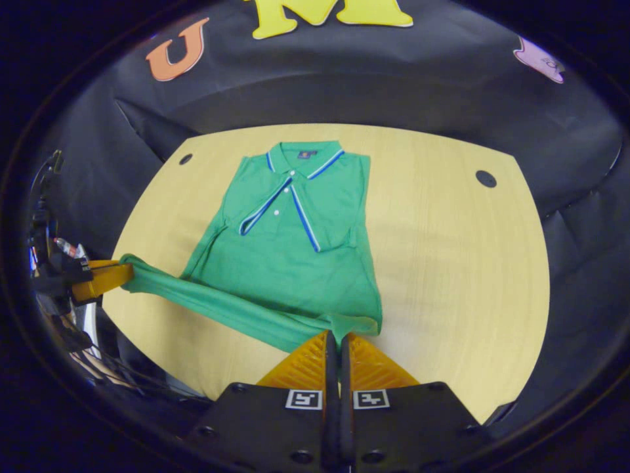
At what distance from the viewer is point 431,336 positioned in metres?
0.239

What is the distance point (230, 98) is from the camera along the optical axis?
45.9cm

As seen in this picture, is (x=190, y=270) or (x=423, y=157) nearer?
(x=190, y=270)

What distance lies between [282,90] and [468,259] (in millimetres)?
606

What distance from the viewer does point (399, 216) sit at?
342mm

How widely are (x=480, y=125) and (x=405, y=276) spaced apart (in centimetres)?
48.3

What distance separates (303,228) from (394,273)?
17.2 centimetres

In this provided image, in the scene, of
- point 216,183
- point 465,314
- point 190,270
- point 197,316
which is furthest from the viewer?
point 216,183

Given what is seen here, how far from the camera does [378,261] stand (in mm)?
312

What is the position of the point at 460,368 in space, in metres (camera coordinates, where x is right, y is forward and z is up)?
(0.212, 0.199, -0.227)

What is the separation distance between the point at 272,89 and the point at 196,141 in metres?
0.382

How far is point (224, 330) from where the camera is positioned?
295 mm

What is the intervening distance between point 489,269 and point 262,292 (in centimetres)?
38.4

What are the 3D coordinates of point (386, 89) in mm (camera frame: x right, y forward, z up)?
(153, 356, 389)

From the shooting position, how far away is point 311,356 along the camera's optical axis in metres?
0.103

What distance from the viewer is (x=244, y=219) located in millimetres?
389

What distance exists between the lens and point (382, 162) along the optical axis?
0.412 metres

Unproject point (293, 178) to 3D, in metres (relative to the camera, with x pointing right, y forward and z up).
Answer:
(-0.047, 0.424, 0.137)

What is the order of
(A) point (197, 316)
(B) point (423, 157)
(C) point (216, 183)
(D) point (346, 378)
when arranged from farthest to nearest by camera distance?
1. (C) point (216, 183)
2. (B) point (423, 157)
3. (A) point (197, 316)
4. (D) point (346, 378)

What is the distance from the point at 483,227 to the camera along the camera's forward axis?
297mm

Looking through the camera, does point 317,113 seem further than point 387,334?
Yes

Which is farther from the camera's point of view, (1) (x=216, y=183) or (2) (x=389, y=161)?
(1) (x=216, y=183)

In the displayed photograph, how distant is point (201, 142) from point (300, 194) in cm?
52.5
